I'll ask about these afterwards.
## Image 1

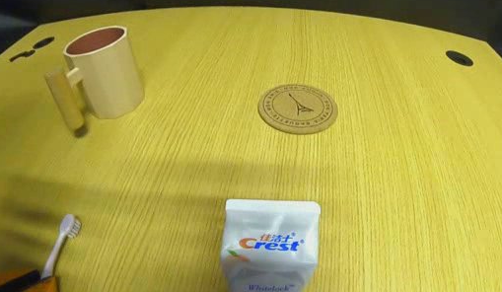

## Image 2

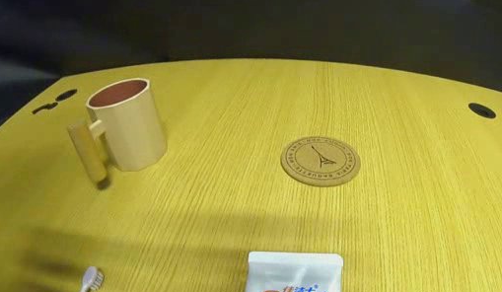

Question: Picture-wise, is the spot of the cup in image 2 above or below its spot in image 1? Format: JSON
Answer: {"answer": "below"}

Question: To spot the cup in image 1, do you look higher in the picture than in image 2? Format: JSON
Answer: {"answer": "yes"}

